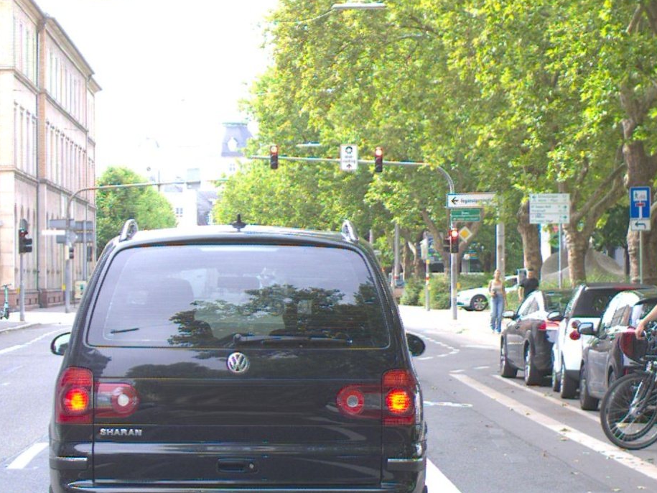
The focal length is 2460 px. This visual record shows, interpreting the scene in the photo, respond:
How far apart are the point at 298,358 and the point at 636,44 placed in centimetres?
3707

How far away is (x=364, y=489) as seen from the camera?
1055 centimetres

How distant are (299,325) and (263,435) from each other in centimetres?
51

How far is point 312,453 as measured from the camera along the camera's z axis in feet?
34.5

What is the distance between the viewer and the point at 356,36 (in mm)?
70522

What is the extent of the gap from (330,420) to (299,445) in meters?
0.17

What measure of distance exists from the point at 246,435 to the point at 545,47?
46.5m

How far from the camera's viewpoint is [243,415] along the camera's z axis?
415 inches

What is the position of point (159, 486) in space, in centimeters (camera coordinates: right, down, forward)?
(-73, 102, 1053)

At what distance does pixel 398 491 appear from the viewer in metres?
10.5

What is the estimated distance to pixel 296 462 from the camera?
1051 cm

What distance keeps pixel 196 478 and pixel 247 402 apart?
0.39m

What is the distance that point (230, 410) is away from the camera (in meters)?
10.5

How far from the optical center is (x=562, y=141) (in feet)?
210

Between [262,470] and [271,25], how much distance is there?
60.9m

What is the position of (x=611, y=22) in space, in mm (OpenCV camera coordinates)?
(5626, -4421, 49212)

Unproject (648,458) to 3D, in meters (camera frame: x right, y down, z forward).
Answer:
(2.81, 1.85, 21.70)

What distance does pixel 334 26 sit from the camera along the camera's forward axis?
7691 cm
